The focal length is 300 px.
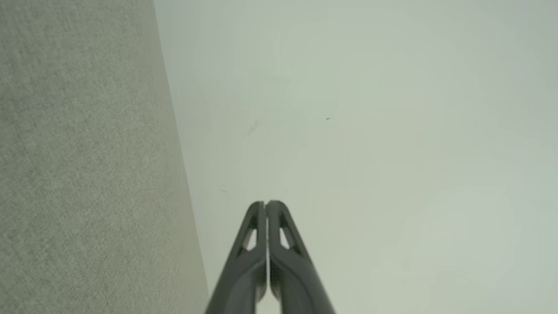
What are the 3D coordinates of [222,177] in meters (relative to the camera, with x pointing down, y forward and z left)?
(0.050, 0.712, 0.136)

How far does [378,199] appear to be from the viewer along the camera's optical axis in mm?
712

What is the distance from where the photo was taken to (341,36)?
1.975 feet

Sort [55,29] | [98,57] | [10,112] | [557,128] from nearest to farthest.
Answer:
[10,112] < [55,29] < [98,57] < [557,128]

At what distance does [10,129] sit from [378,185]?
0.684m

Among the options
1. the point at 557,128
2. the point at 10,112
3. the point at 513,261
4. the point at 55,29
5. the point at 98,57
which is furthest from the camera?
the point at 513,261

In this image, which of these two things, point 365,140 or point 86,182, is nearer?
point 86,182

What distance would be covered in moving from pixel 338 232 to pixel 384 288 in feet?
0.583

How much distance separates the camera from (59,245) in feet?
0.491

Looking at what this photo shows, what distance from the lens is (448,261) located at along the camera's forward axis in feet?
2.257

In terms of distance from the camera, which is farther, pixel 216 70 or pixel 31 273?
pixel 216 70

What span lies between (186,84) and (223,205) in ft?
0.999

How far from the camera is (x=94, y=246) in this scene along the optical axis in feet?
0.586

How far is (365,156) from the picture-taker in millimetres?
708

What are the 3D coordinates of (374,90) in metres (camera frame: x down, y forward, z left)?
(-0.136, 0.649, -0.197)

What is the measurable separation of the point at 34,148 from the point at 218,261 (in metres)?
0.709

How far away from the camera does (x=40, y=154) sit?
0.473 feet

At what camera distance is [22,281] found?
12.5 cm

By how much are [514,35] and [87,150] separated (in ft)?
2.222

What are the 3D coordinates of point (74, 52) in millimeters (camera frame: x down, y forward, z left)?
(-64, 178, 124)

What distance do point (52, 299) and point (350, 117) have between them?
616 mm

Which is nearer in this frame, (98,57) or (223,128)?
(98,57)

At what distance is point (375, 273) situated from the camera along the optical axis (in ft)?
2.410
